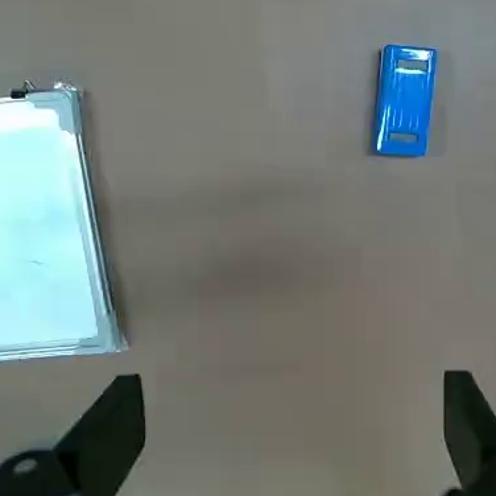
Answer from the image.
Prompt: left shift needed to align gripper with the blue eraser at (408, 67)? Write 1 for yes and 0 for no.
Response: 0

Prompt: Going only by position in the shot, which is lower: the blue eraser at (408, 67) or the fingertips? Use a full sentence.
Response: In the shot, the fingertips appear lower than the blue eraser at (408, 67).

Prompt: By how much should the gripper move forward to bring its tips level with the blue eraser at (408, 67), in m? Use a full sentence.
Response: The blue eraser at (408, 67) lies ahead of the gripper tips, along the gripper axis, by 0.371 m.

